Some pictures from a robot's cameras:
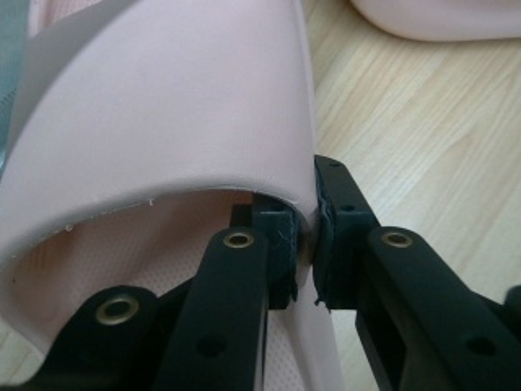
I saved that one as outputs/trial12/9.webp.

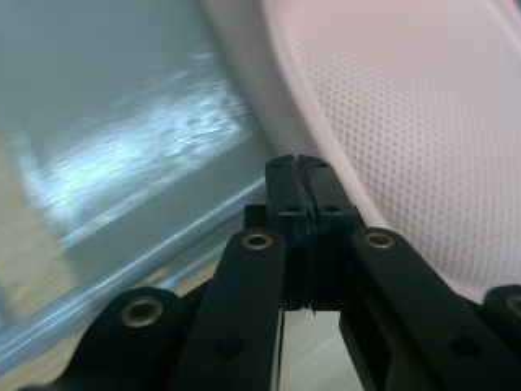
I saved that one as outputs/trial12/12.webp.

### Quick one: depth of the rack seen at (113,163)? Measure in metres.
0.309m

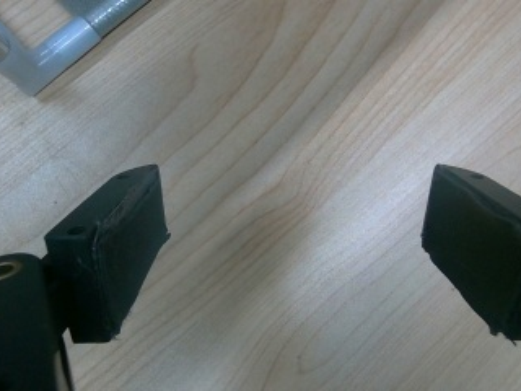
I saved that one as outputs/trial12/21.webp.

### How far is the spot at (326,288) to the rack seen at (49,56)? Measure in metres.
0.141m

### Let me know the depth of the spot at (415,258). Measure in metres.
0.153m

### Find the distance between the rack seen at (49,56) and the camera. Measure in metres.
0.134m

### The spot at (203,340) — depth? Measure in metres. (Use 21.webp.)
0.142m

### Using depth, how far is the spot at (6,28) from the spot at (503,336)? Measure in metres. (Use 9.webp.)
0.229m

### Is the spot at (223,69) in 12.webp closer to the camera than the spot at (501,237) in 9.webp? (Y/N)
N

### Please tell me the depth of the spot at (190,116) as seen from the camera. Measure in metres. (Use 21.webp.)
0.147m

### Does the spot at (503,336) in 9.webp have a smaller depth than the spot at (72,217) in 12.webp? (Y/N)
Y

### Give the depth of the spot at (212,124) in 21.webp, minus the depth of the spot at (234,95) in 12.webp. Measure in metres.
-0.182m

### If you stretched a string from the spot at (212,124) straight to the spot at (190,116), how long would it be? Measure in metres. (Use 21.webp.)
0.010m

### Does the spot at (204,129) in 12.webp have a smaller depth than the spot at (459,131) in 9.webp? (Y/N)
N

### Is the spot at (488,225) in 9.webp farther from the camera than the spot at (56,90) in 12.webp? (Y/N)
N

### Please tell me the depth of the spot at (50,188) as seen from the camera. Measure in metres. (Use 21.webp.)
0.140m

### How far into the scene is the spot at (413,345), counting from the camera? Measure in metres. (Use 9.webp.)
0.057m

